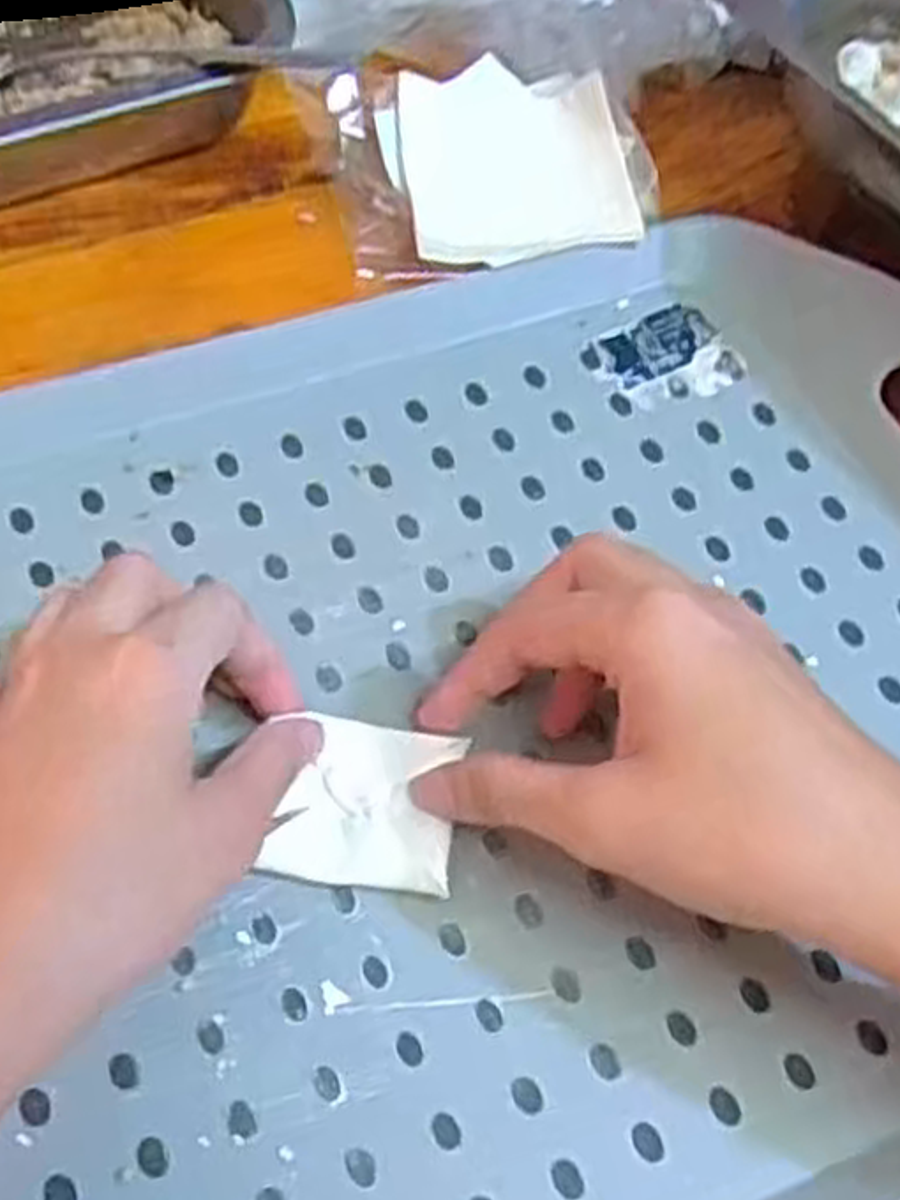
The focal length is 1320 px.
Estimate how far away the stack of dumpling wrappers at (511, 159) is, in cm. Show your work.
Edge pixels: (380, 156), (627, 157)
Actual span ≈ 8.6 cm
Apparent span = √((627 - 380)² + (157 - 156)²) = 247 px
Distance = focal length × actual span / apparent span = 1320 × 8.6 / 247 = 46.0 cm
